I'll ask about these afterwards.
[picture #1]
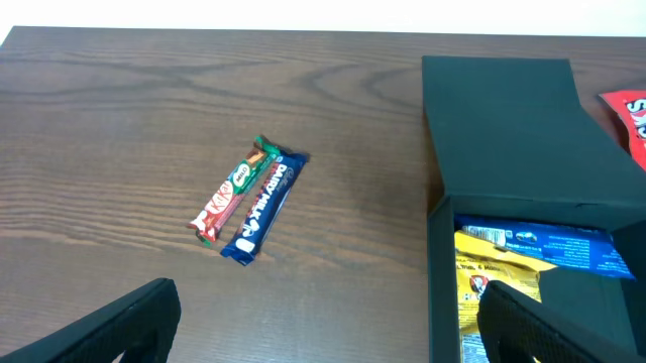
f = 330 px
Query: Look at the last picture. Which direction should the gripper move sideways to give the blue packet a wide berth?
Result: left
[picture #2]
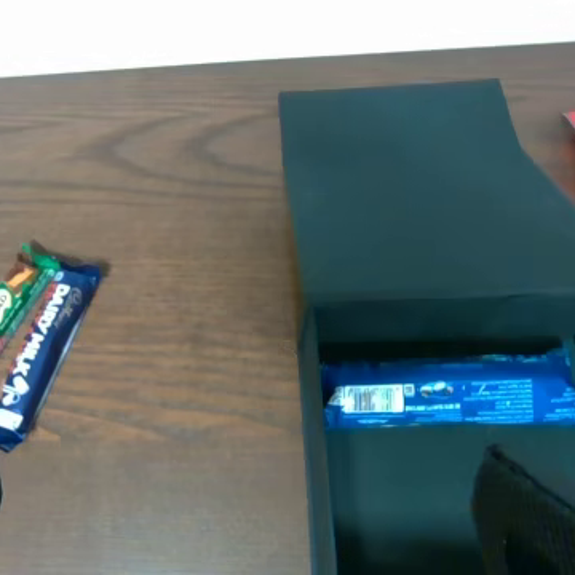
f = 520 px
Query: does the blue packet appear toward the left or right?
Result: right
